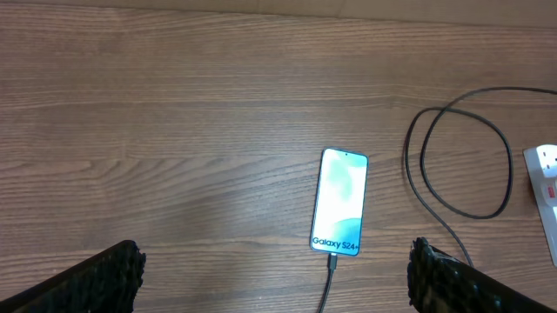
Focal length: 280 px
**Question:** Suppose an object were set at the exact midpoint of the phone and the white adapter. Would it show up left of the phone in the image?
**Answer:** No

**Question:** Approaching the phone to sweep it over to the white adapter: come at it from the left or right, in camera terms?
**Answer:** Left

